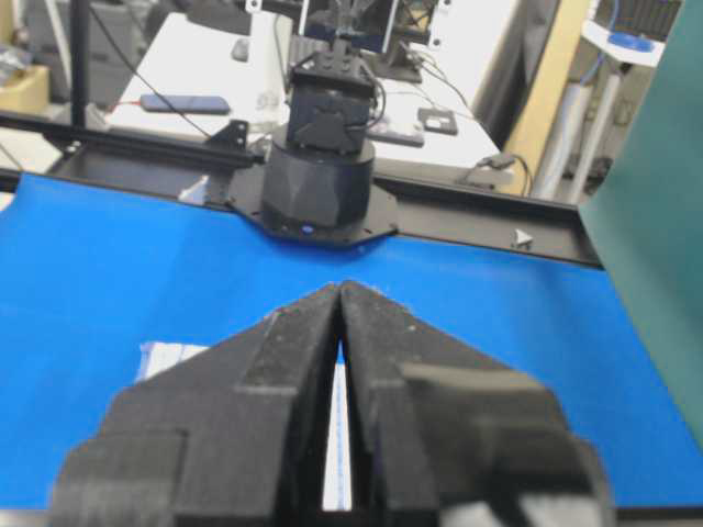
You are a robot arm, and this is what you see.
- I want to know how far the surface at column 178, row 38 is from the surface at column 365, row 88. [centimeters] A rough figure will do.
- 89 centimeters
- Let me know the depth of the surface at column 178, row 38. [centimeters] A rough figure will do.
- 137 centimeters
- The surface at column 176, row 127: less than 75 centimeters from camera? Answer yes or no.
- no
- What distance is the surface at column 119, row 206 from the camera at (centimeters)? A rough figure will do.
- 74 centimeters
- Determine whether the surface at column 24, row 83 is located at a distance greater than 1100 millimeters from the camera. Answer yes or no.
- yes
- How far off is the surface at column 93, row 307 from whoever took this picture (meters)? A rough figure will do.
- 0.58 meters
